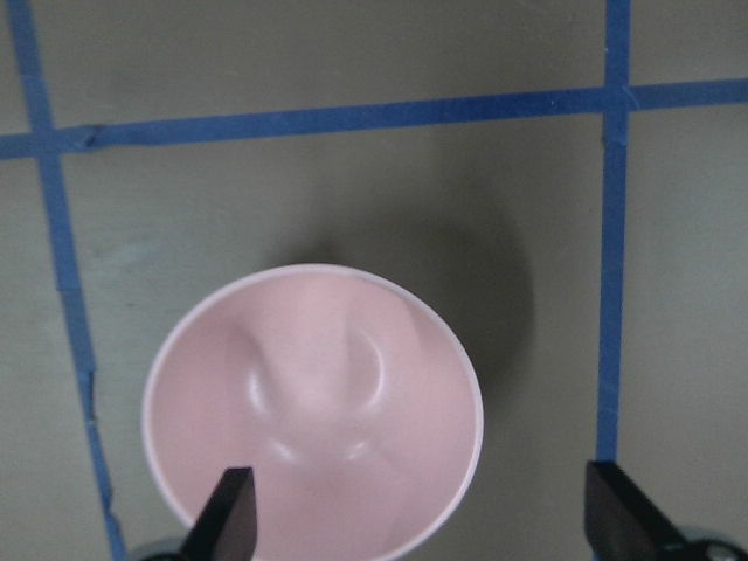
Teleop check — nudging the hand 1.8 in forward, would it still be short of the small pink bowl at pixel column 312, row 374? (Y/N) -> Y
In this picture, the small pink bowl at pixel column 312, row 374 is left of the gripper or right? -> I'd say left.
